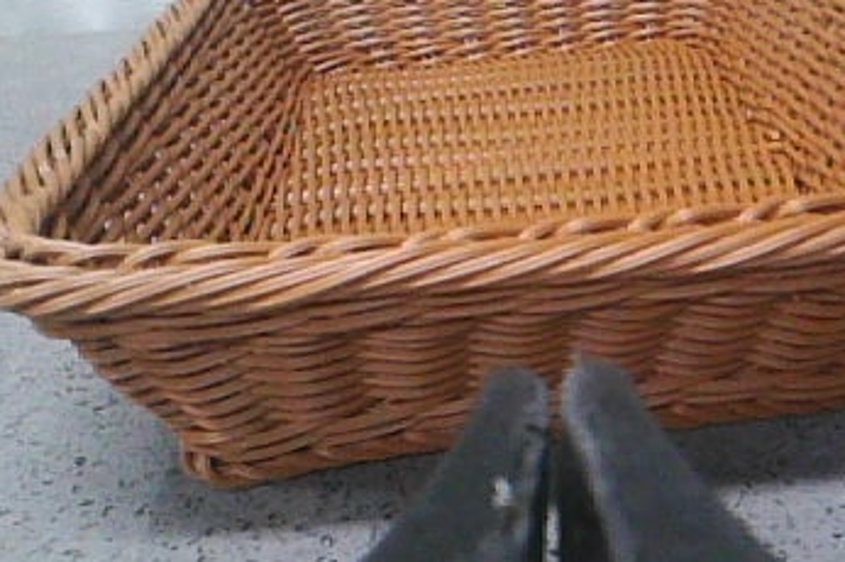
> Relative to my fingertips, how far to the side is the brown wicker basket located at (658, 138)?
4.4 cm to the right.
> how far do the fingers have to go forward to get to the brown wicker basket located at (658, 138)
29.6 cm.
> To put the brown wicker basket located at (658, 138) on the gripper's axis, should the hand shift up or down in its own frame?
Down.
